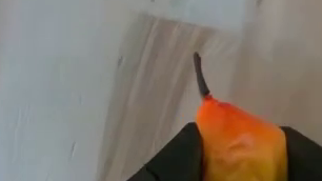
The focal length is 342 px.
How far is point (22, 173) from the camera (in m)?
0.13
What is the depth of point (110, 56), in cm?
12.9
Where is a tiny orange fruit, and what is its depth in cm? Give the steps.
Position in the image: (237, 171)
Edges: (201, 140), (284, 135)
Size in pixels = √((284 − 201)² + (140 − 135)²) = 83 px
Real size ≈ 2.3 cm
Depth = focal length × real size ÷ size in pixels = 342 × 2.3 ÷ 83 = 9.5 cm
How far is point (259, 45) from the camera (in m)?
0.13
